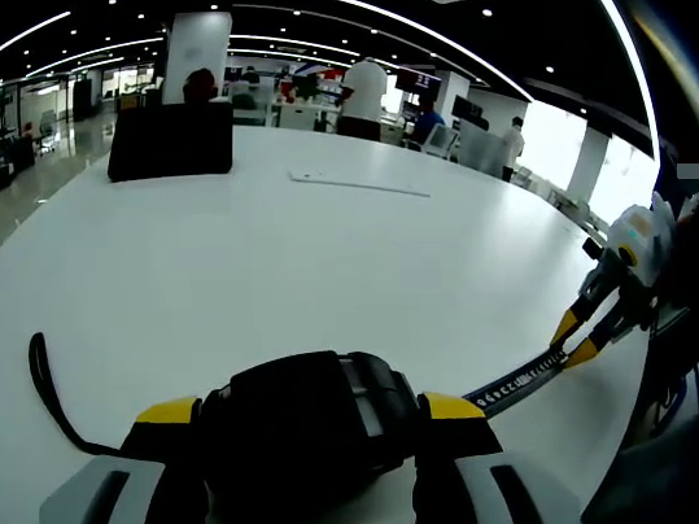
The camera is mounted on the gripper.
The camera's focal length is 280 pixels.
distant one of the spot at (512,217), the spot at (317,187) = spot at (512,217)
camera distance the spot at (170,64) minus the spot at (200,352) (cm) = 317.1
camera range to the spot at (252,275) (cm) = 23.0
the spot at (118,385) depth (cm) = 11.1
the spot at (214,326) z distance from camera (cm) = 17.5
